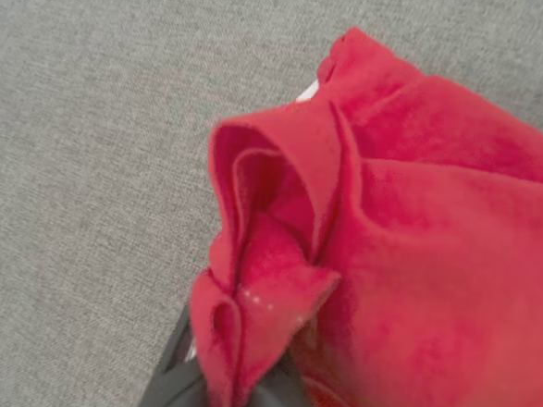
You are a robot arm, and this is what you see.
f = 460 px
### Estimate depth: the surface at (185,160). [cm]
Approx. 14.7 cm.

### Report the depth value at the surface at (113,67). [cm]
Approx. 17.0 cm.

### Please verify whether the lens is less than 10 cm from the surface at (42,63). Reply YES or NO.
NO.

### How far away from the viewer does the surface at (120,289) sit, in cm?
Approx. 13.9 cm.

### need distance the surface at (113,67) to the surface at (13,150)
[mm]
Approx. 51 mm.

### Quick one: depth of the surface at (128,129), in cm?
Approx. 15.8 cm.

